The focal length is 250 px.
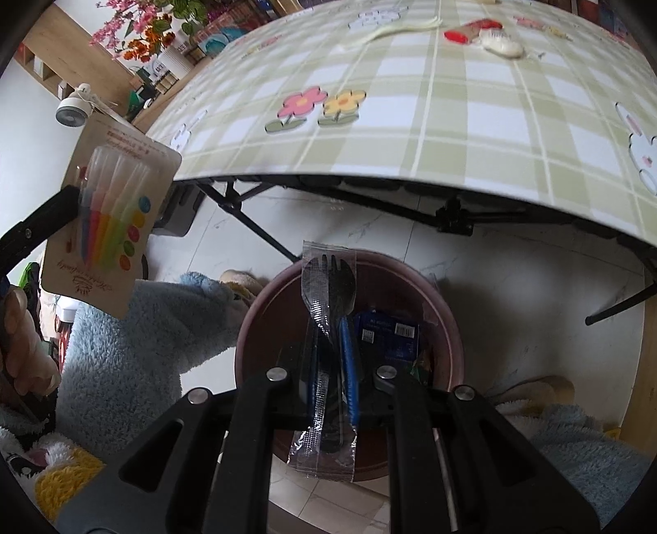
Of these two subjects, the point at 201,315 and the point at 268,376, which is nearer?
the point at 268,376

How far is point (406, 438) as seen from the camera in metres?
0.05

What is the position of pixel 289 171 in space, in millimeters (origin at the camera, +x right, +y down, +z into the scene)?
(-23, -53, 138)

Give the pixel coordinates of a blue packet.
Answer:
(388, 335)

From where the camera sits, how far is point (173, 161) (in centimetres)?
10.5

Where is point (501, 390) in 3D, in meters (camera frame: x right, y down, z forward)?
(0.378, 0.277, 0.407)

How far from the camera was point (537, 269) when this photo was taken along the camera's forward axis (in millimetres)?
455

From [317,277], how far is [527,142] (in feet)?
0.44

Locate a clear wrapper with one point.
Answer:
(329, 296)

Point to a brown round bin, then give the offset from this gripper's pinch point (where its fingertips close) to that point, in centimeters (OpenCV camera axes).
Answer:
[446,325], offset (11.0, 2.2, 8.8)

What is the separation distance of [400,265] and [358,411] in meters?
0.20

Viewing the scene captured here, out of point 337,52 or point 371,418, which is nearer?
point 371,418

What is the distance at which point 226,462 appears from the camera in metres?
0.04

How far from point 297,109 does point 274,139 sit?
3.2 centimetres

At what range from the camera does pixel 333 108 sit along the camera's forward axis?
14.6 cm

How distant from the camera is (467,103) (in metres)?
0.11

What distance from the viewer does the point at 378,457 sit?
0.679 feet

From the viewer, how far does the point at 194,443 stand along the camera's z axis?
46 millimetres

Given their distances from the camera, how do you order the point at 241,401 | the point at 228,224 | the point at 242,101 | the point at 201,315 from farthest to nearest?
the point at 228,224 > the point at 201,315 > the point at 242,101 > the point at 241,401

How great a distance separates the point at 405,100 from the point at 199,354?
0.45 m
